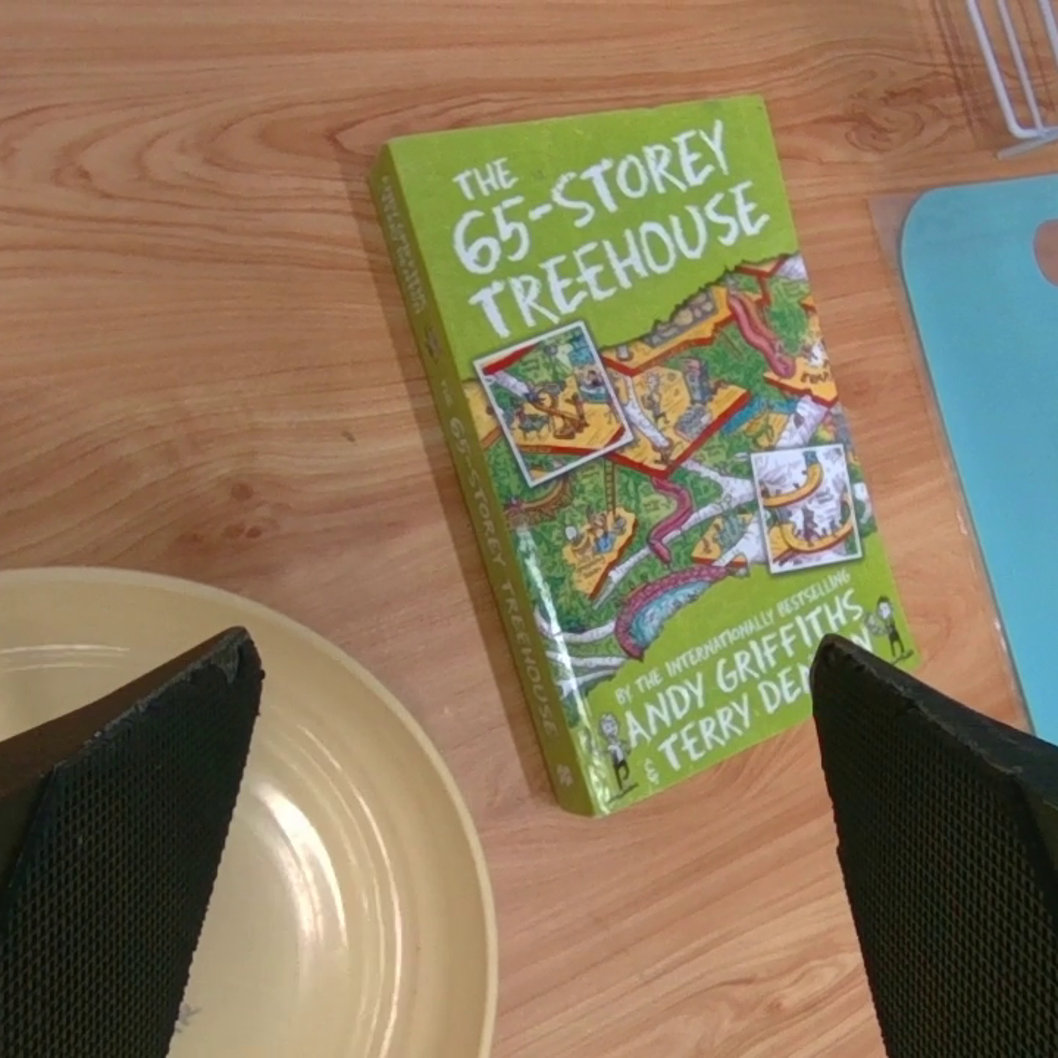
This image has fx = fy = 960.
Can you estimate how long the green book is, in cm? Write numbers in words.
twenty centimetres
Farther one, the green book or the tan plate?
the green book
